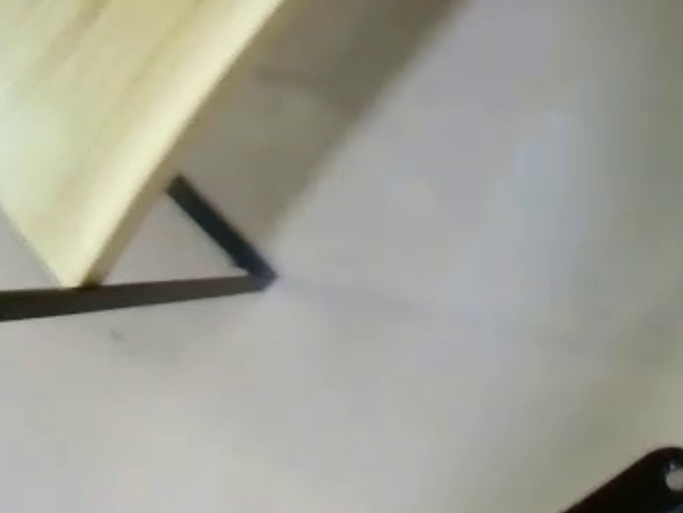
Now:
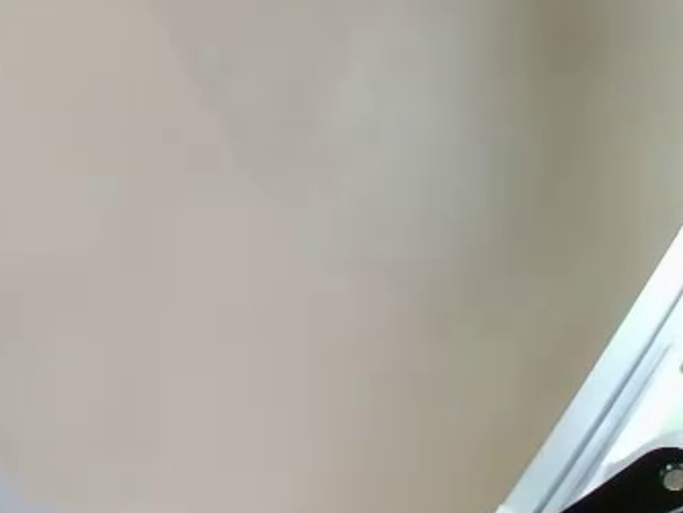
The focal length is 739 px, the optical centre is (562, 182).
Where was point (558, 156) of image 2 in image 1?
out of view
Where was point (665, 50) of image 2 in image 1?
out of view
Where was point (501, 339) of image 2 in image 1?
out of view
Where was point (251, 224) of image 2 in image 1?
out of view
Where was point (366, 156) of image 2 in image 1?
out of view
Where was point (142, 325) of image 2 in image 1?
out of view
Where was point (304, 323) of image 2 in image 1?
out of view
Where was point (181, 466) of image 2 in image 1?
out of view
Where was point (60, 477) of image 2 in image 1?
out of view
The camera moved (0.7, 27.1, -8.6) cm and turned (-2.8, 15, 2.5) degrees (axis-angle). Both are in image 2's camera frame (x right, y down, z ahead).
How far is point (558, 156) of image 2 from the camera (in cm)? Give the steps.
Same point in image 1: out of view, so can't triangulate
Estimated depth ~ 43.7 cm
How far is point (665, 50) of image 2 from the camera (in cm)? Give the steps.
Same point in image 1: out of view, so can't triangulate
Estimated depth ~ 48.6 cm
